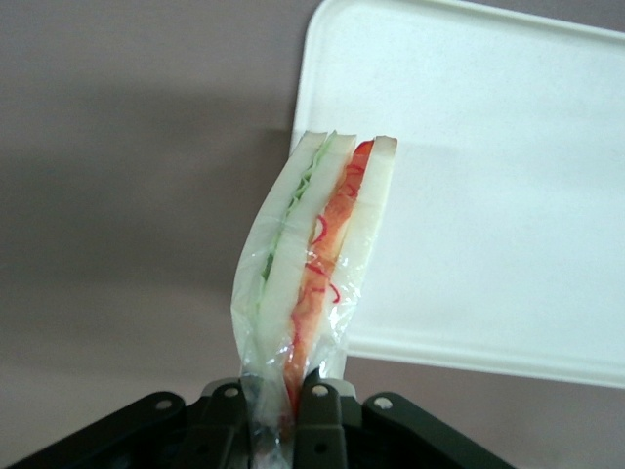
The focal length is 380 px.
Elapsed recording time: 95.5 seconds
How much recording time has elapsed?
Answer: The elapsed recording time is 95.5 seconds.
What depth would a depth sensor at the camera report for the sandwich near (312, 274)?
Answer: 0.133 m or so.
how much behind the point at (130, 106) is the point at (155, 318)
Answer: 0.071 m farther.
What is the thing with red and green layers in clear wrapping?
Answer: A sandwich
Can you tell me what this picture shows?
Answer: A black robotic gripper is holding a wrapped sandwich near a white tray on a greyish surface.
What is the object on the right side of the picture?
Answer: A white tray
